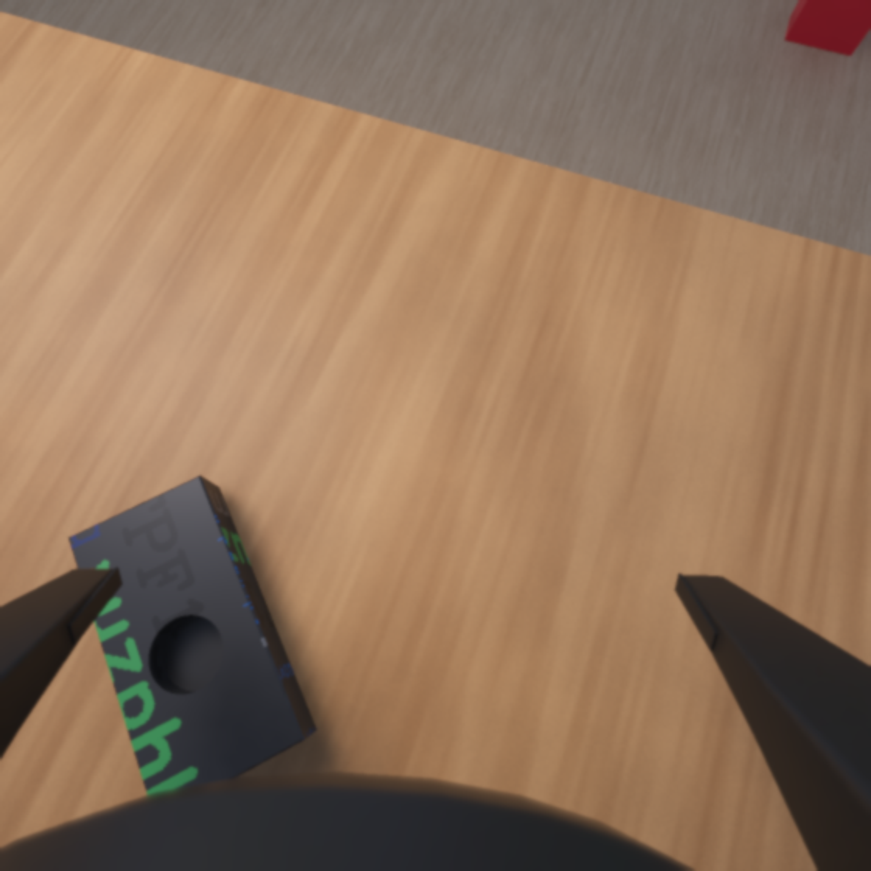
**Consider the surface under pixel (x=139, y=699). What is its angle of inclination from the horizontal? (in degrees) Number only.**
0

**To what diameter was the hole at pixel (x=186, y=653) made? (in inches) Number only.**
0.7

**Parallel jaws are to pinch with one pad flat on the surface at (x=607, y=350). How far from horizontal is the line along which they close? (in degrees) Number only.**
90

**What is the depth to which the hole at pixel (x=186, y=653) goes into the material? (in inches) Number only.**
0.3

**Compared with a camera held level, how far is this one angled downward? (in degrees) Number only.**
72

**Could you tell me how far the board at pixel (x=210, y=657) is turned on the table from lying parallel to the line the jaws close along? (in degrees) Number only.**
62

